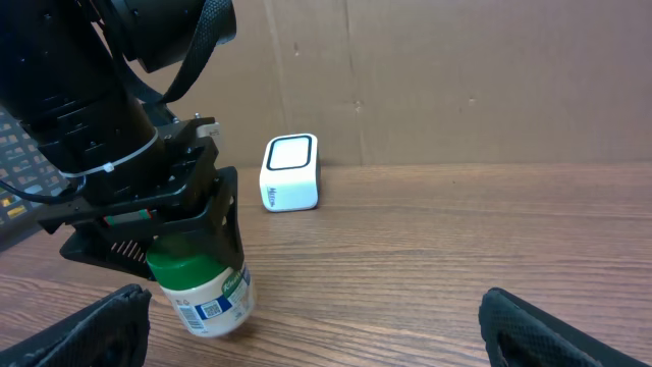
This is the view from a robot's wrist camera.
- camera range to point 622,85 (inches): 18.6
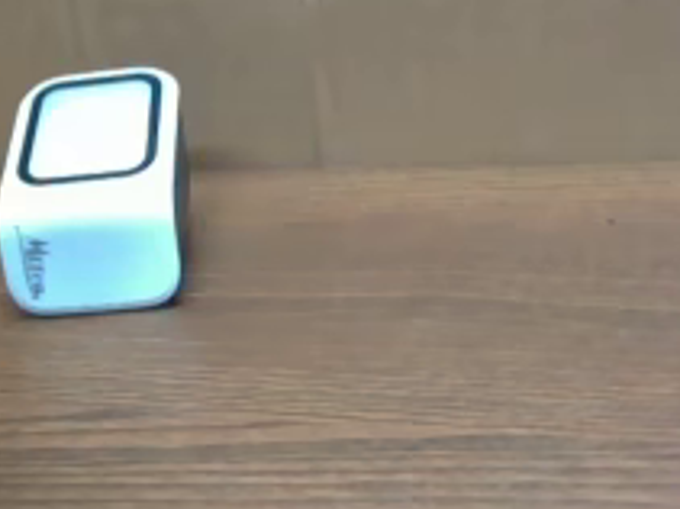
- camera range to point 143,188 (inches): 19.6
